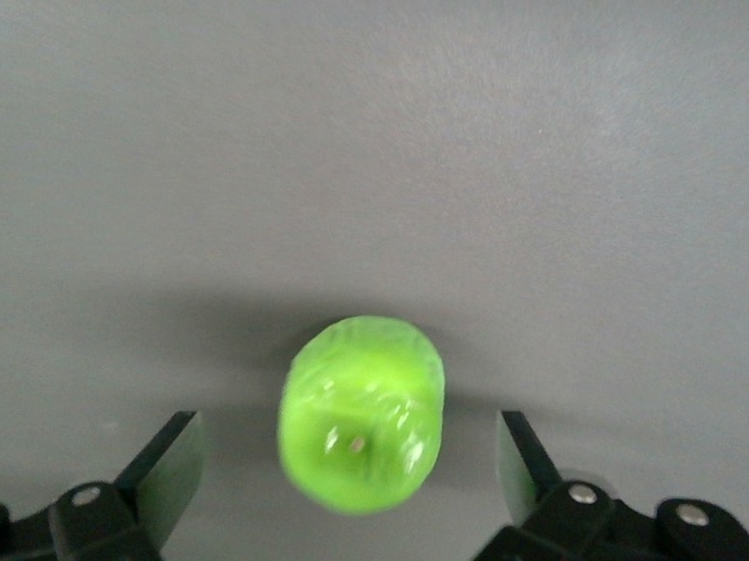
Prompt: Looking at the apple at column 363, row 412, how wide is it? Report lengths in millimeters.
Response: 58 mm

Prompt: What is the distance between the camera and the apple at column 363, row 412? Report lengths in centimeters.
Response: 16.4 cm

